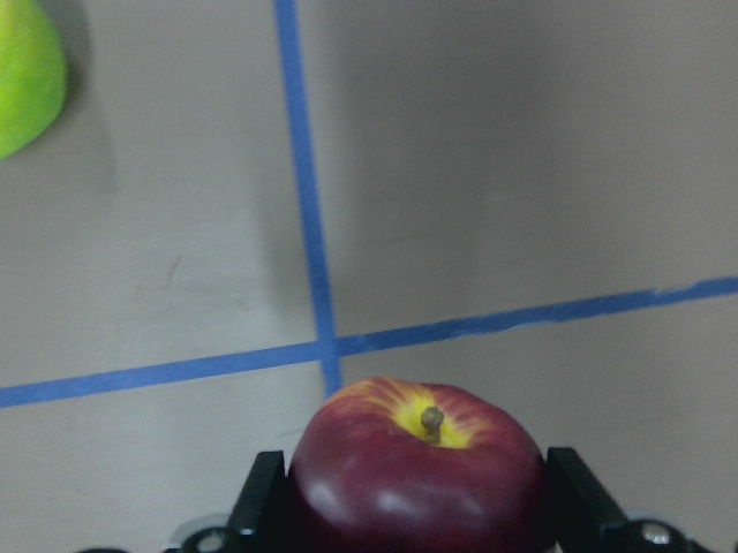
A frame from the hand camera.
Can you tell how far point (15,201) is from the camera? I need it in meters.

roughly 0.232 meters

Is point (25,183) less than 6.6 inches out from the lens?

no

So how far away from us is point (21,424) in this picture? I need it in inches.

roughly 9.5 inches

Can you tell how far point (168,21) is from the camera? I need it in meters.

roughly 0.226 meters

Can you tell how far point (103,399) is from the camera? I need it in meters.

roughly 0.244 meters

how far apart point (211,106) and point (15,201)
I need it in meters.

roughly 0.095 meters

